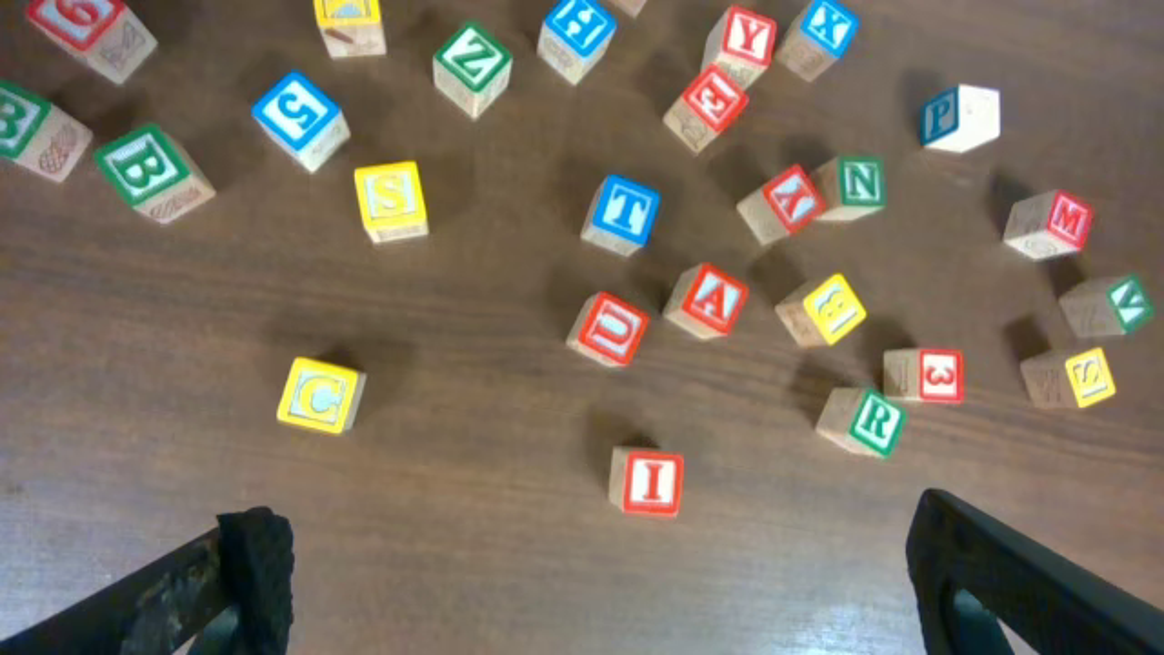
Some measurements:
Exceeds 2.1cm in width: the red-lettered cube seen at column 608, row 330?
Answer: yes
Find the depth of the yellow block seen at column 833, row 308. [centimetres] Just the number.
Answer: 33.2
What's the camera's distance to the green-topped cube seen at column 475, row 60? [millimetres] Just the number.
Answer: 303
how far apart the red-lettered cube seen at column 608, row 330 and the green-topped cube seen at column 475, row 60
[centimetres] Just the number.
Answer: 15.4
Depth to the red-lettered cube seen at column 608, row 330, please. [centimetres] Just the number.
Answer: 30.5
